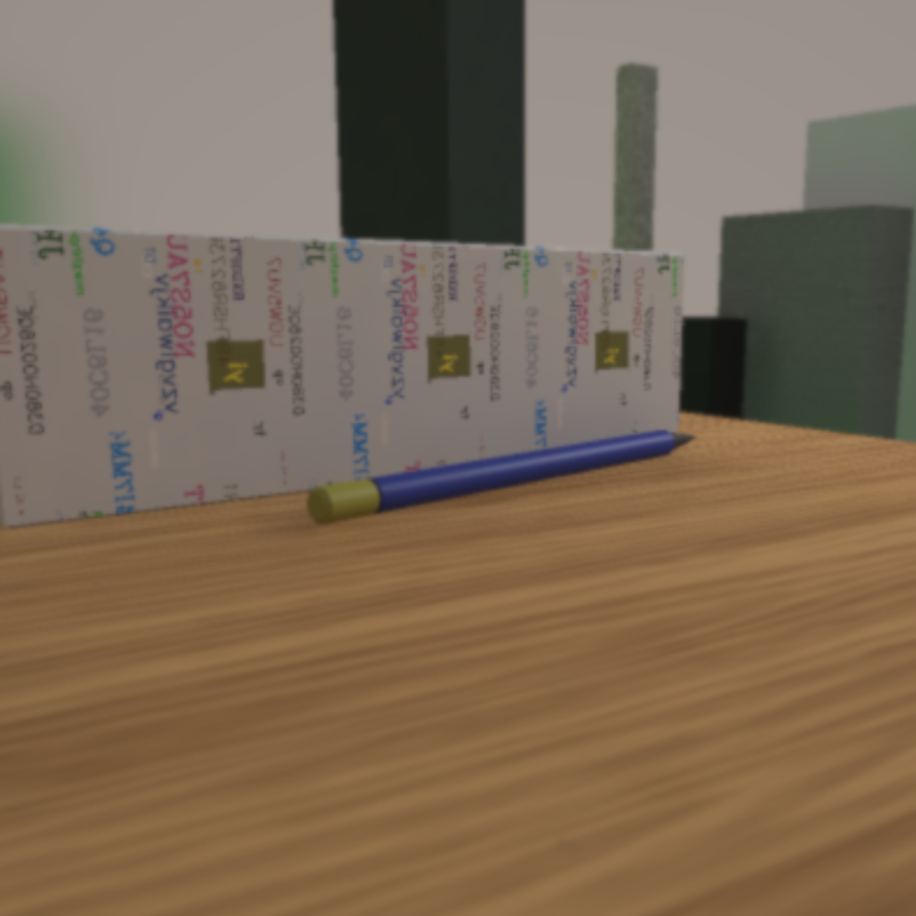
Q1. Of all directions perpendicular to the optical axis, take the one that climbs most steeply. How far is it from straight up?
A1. 9 degrees.

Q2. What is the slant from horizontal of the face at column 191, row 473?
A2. 90 degrees.

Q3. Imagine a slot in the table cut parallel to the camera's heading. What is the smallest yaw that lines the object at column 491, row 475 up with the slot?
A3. 44 degrees.

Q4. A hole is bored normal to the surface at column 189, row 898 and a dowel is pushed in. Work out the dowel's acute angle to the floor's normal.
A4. 0 degrees.

